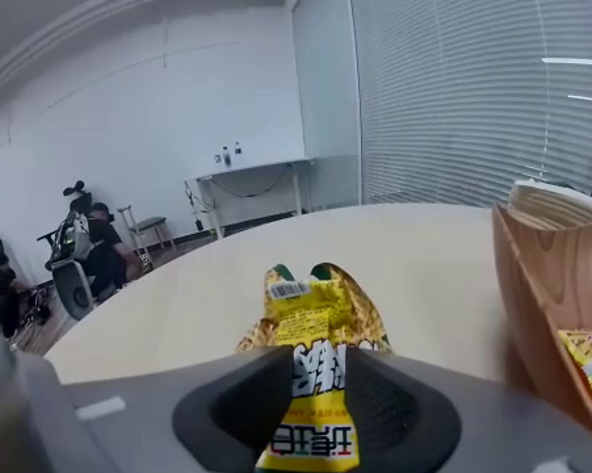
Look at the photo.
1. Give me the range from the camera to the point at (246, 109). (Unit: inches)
72.2 inches.
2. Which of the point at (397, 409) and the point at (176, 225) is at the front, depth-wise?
The point at (397, 409).
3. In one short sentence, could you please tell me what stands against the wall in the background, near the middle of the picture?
It is a narrow white table.
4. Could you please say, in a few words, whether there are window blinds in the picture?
Yes, there are.
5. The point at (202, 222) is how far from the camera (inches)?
82.2 inches.
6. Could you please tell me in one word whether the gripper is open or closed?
Closed
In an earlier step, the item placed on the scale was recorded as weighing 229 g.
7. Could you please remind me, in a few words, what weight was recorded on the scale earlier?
It was 229 g.
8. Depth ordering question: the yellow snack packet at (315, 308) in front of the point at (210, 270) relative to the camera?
Yes.
